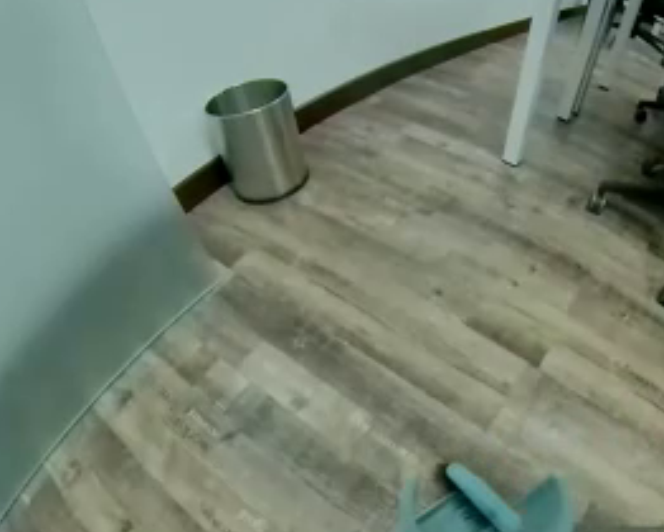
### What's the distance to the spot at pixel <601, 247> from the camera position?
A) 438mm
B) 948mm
B

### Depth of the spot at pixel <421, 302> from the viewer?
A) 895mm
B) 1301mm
A

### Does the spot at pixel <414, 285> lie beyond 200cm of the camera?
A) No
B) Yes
A

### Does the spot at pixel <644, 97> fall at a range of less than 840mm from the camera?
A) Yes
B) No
B

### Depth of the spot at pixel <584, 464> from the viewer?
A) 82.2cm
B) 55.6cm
B

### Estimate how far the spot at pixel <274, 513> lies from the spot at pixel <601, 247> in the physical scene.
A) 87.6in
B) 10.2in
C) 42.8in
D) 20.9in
C

